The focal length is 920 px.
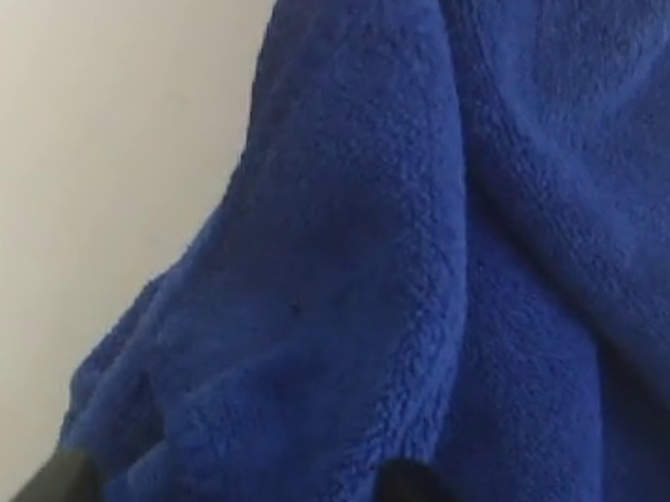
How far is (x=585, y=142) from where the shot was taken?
0.177 m

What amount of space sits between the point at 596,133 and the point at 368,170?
5.9 centimetres

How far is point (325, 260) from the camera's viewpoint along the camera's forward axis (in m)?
0.139

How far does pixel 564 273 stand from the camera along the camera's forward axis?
16.6 centimetres

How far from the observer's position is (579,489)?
160 mm

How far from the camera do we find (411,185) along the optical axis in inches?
5.32

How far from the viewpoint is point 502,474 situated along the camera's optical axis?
15.7cm

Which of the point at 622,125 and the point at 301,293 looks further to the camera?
the point at 622,125

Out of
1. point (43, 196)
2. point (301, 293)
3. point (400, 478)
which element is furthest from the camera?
point (43, 196)

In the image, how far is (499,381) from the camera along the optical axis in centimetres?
16.1

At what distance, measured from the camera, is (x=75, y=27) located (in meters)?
0.204

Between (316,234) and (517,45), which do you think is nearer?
(316,234)

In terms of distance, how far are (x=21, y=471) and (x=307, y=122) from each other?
0.345ft

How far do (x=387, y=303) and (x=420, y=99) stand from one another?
0.031m

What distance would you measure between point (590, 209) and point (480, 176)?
20 millimetres

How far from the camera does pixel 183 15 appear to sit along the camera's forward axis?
0.205 m

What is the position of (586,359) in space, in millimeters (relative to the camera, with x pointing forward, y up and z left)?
(168, -19, -44)

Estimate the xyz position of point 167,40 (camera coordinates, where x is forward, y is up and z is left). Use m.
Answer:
(0.205, 0.047, 0.037)

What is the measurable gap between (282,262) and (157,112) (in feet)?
0.247

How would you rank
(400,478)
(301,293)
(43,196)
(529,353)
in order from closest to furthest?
(400,478), (301,293), (529,353), (43,196)

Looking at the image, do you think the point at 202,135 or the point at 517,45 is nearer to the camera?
the point at 517,45

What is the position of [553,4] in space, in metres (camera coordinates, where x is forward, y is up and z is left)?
(0.167, 0.043, -0.037)

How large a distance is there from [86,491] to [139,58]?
0.126m
